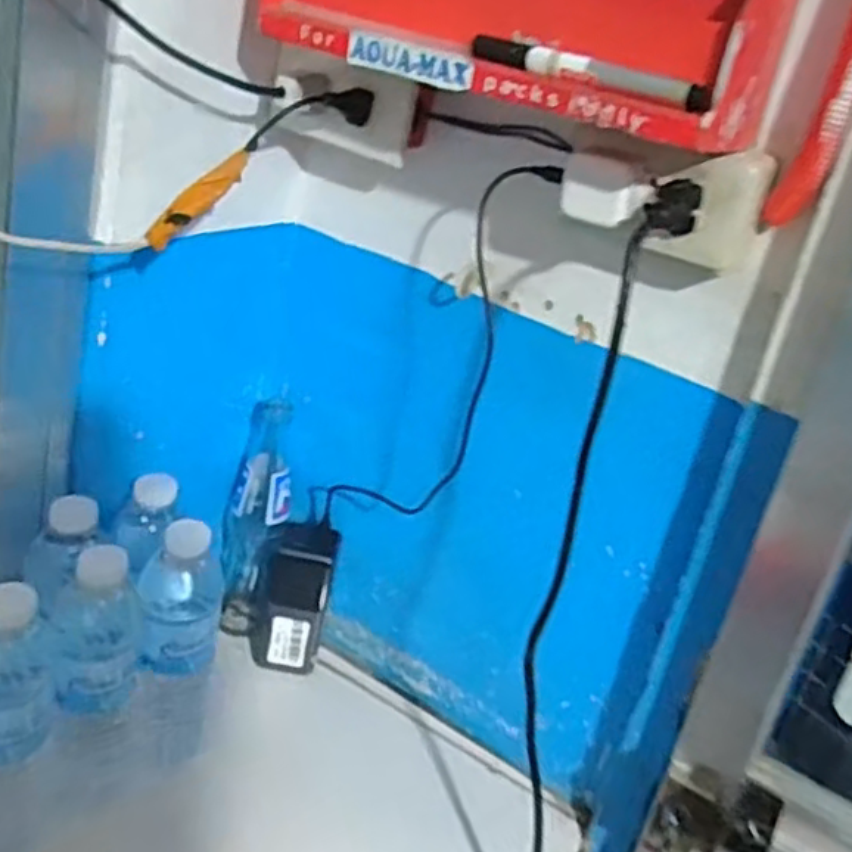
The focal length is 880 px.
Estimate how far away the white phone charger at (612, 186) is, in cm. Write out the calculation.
Edges: (560, 190), (653, 190)
Physical span ≈ 5.9 cm
Apparent span = 653 − 560 = 93 px
Distance from the camera = focal length × physical span / apparent span = 880 × 5.9 / 93 = 55.8 cm
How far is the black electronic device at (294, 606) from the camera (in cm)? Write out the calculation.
Edges: (307, 520), (277, 670)
Physical span ≈ 14.0 cm
Apparent span = √((307 − 277)² + (670 − 520)²) = 153 px
Distance from the camera = focal length × physical span / apparent span = 880 × 14.0 / 153 = 80.5 cm
